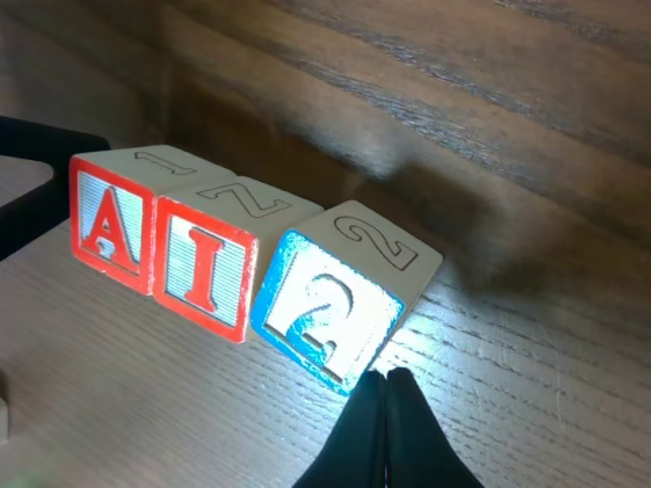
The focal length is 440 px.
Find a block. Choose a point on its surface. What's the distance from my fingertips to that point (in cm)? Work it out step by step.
Where the fingertips would meet: pixel (378, 403), depth ≈ 9.5 cm
Block: pixel (351, 269), depth ≈ 8.6 cm
Forward = object depth - fingertip depth = 8.6 - 9.5 = -0.9 cm
Right of the fingertips ≈ -0.5 cm
Down from the fingertips ≈ -3.0 cm
Total distance = √(forward² + right² + down²) = √((-0.9)² + (-0.5)² + (-3.0)²) = 3.2 cm
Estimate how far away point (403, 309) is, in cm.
8.5
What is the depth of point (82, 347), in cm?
18.5
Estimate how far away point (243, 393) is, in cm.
15.5
